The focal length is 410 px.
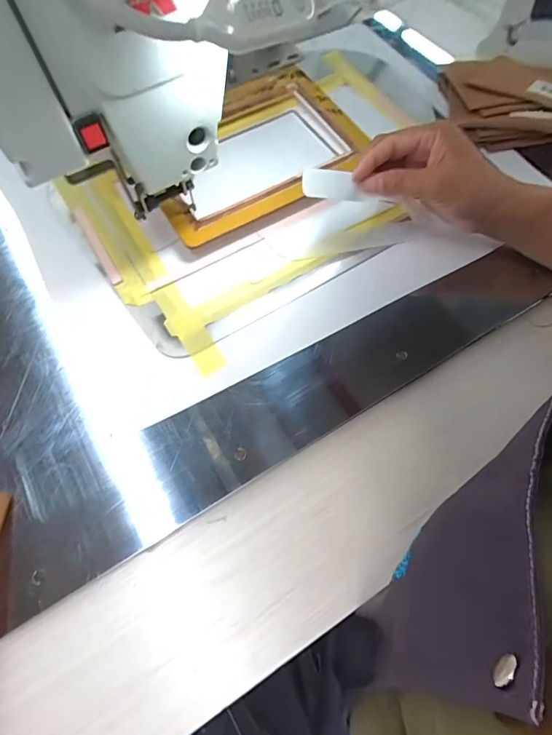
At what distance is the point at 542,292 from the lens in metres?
0.38

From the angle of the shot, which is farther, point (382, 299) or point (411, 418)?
point (382, 299)

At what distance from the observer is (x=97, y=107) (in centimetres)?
25.1

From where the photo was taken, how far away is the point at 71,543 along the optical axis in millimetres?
288

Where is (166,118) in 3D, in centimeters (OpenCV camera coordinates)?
(-7.5, -17.1, 27.9)

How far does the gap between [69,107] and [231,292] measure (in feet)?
0.58

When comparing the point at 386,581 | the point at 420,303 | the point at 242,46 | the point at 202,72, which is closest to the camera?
the point at 242,46

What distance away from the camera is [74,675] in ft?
0.87

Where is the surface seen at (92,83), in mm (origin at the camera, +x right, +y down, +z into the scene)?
(-107, -166, 237)

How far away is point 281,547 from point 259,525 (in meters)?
0.02

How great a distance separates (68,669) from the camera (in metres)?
0.27

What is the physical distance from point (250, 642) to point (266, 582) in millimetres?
38

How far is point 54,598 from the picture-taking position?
0.28m

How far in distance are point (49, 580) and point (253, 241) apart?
1.073 feet

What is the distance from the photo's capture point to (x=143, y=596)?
0.29 metres

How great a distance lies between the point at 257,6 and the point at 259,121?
25.1 cm

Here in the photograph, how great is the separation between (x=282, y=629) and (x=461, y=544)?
0.14 meters

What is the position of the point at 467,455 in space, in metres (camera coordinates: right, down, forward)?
(0.149, 0.069, 0.317)

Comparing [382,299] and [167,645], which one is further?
[382,299]

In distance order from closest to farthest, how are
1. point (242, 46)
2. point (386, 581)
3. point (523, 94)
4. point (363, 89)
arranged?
1. point (242, 46)
2. point (386, 581)
3. point (523, 94)
4. point (363, 89)

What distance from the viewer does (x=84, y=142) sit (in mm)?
262

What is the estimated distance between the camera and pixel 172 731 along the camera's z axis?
0.836 ft

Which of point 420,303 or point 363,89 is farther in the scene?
point 363,89
